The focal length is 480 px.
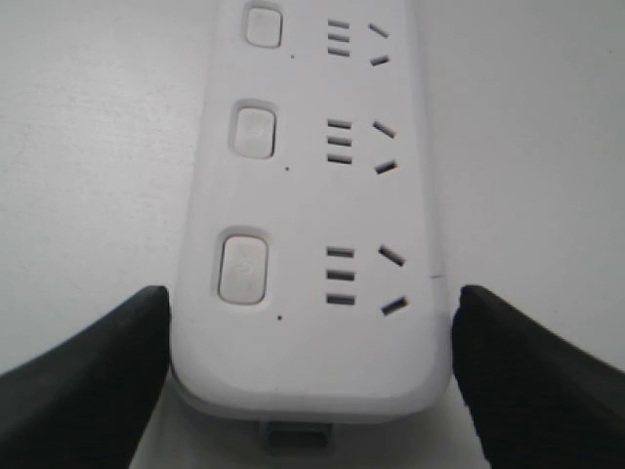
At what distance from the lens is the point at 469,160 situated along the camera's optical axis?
193 millimetres

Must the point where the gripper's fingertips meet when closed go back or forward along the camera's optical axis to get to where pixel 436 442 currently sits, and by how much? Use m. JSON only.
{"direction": "back", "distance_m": 0.027}

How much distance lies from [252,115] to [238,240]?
0.040 m

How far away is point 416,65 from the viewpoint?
164 mm

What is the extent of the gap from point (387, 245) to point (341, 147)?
0.032 m

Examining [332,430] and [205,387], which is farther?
[332,430]

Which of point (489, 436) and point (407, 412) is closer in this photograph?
point (489, 436)

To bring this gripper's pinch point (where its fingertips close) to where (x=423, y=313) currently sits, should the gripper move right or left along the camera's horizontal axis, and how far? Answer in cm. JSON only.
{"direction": "right", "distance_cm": 2.2}

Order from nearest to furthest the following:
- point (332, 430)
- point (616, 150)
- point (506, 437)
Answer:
point (506, 437), point (332, 430), point (616, 150)

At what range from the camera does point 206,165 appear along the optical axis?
12.8 cm

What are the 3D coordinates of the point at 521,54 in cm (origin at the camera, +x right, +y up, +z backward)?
(10.0, 7.5, -23.0)

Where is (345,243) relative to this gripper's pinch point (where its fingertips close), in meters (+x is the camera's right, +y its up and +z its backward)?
(0.007, 0.024, -0.005)

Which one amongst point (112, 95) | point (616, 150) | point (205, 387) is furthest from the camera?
point (616, 150)

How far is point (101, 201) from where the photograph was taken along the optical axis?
151mm

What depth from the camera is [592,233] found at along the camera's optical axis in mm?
191

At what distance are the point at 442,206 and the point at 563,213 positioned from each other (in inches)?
2.05

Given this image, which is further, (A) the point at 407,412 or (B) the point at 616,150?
(B) the point at 616,150

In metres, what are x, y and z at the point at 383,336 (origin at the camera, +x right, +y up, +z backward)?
(0.017, -0.030, -0.115)

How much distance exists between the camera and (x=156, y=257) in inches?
5.80

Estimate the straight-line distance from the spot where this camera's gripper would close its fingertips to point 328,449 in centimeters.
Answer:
3.4

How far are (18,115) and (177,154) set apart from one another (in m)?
0.051

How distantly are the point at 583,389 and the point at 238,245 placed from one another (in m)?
0.077

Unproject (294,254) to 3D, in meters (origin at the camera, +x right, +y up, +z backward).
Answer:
(-0.004, -0.010, -0.120)

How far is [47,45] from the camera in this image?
173 millimetres

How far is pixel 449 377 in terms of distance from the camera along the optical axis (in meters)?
0.085

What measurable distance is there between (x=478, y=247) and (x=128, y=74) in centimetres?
14.1

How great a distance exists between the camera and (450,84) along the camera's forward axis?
0.210m
